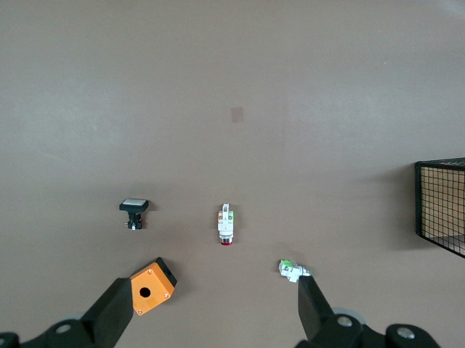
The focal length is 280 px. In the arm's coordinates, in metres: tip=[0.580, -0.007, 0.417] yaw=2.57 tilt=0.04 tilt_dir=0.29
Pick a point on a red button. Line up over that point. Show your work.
Red button: pixel (226, 224)
Spot straight below the gripper: (235, 182)
Gap right in the picture: about -0.018 m
Gap up in the picture: about -0.078 m
Picture right, in the arm's axes = (cos(yaw), sin(yaw)) = (cos(2.57), sin(2.57)) = (-0.841, 0.541)
Picture up, in the arm's axes = (-sin(yaw), cos(yaw)) = (-0.541, -0.841)
Move = gap right * picture right + gap up * picture up = -0.018 * (-0.841, 0.541) + (-0.078) * (-0.541, -0.841) = (0.057, 0.056) m
Goal = tip + move = (0.580, -0.007) + (0.057, 0.056) = (0.637, 0.049) m
Distance to move = sqrt(0.057^2 + 0.056^2) = 0.080 m
Already lined up (within 0.02 m)? 0.080 >= 0.02, so no
